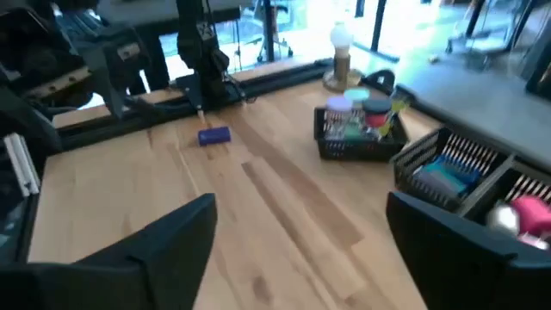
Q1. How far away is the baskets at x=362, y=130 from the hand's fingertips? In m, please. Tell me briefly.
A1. Looks like 0.392 metres.

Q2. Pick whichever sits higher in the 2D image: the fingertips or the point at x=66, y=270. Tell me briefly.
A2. The fingertips are higher in the 2D image.

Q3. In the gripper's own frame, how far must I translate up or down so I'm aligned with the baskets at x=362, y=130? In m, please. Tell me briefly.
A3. Move 0.074 metres down.

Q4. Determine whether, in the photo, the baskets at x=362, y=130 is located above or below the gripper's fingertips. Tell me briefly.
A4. The baskets at x=362, y=130 appears above the gripper's fingertips in the photo.

